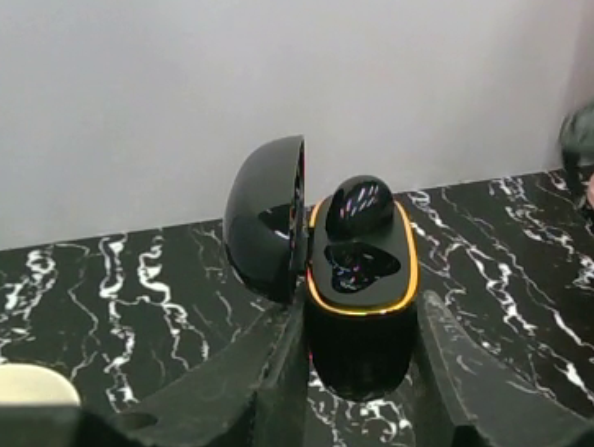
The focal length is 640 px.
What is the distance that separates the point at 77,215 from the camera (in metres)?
0.710

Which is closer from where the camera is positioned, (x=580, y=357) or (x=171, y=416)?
(x=171, y=416)

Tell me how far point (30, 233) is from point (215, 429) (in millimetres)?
690

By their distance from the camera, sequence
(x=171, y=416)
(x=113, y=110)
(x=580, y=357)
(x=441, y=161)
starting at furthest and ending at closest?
1. (x=441, y=161)
2. (x=113, y=110)
3. (x=580, y=357)
4. (x=171, y=416)

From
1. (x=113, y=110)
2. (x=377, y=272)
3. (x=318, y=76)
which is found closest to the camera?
(x=377, y=272)

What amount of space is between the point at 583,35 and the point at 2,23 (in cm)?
66.3

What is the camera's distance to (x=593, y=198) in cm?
79.2

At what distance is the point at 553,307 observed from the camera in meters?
0.649

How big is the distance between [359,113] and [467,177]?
0.206m

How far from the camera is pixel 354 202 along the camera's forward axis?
14.7cm

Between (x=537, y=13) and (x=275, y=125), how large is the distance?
34.9 centimetres

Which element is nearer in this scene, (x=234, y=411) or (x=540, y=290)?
(x=234, y=411)

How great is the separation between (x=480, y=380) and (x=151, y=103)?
0.617 meters

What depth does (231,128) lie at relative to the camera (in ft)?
2.324

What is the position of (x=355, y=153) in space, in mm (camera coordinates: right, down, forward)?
(73, -86, 779)

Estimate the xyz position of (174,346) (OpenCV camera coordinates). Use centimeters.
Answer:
(-11.0, 11.1, 59.2)

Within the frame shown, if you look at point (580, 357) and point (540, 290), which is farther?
point (540, 290)

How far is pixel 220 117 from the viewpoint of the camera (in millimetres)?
697

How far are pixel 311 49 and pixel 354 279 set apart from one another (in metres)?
0.590

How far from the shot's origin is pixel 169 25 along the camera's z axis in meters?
0.627

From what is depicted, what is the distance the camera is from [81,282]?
66.3cm

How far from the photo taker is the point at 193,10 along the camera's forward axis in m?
0.626

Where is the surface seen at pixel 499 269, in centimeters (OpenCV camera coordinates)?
(22.9, 5.2, 70.1)
